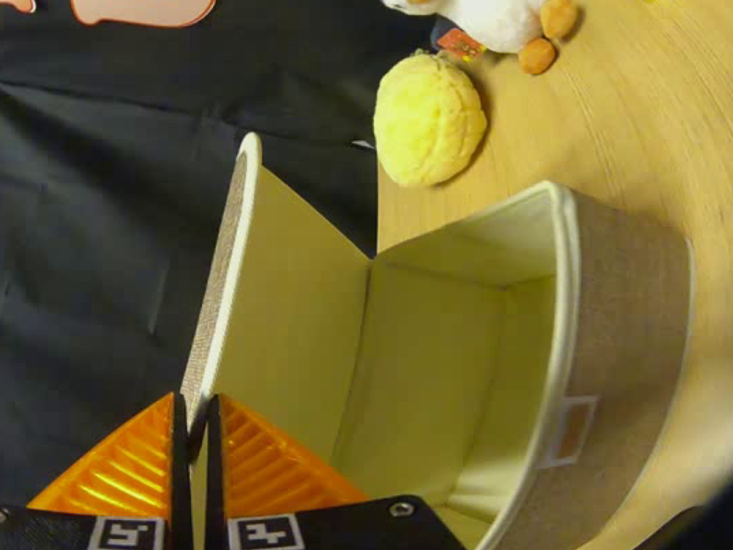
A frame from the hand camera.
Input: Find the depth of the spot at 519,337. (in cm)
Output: 38cm
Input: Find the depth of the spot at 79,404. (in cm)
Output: 80cm
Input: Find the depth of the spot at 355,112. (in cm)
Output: 94cm
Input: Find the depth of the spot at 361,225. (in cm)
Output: 109cm
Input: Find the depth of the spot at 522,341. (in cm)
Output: 37cm
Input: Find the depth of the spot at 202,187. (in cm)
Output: 95cm
